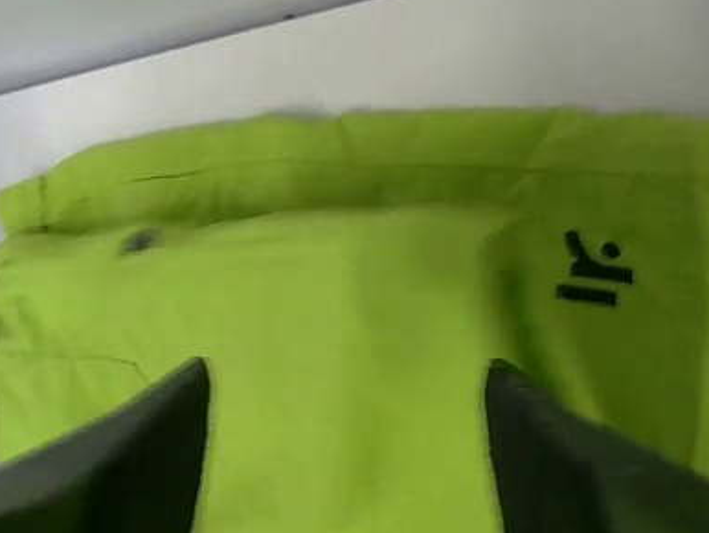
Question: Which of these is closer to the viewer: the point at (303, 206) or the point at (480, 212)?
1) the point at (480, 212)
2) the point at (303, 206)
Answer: 1

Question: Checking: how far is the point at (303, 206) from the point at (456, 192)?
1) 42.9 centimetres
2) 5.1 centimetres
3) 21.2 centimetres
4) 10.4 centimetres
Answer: 4

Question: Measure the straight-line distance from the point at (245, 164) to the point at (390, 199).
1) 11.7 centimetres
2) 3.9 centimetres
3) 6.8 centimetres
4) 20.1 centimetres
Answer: 1

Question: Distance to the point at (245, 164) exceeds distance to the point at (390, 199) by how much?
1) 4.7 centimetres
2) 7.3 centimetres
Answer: 2

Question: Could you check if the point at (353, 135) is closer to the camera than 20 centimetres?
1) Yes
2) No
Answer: 2

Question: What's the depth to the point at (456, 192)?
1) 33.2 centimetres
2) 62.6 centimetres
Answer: 1

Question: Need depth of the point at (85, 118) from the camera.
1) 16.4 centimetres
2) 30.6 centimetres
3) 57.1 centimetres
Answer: 3

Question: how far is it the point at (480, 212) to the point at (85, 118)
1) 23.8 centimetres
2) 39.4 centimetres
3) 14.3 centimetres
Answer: 2

